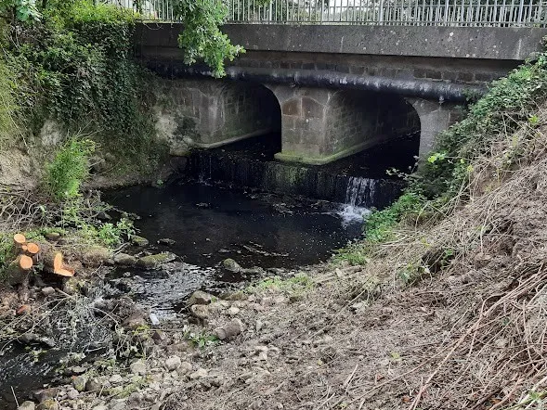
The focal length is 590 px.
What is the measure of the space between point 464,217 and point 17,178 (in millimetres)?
7998

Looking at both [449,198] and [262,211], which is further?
[262,211]

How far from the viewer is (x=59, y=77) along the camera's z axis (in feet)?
39.7

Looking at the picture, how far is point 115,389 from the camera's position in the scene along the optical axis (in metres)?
5.48

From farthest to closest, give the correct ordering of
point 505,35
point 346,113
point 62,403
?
1. point 346,113
2. point 505,35
3. point 62,403

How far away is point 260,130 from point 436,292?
12.1 m

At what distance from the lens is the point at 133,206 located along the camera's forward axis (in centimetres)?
1206

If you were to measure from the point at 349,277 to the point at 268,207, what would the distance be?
5.61m

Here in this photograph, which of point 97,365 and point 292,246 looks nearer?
point 97,365

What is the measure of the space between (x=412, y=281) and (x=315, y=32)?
7.58 m

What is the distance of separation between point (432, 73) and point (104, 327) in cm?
741

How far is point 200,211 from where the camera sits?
11.9 m

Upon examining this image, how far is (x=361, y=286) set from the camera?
5.95m

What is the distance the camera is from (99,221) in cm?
1053

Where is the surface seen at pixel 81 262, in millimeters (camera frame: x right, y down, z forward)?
(-2868, 866, 8695)

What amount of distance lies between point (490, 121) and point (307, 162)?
5277mm

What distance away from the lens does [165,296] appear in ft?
26.4

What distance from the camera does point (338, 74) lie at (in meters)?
12.1

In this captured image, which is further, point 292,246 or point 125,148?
point 125,148

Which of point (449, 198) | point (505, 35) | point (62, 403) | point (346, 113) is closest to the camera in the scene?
point (62, 403)

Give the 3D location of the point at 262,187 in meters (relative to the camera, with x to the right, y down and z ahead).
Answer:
(-0.25, -0.38, 13.26)

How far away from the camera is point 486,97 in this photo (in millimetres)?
9165

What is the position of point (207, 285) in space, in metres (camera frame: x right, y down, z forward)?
(-0.95, 1.15, 8.41)
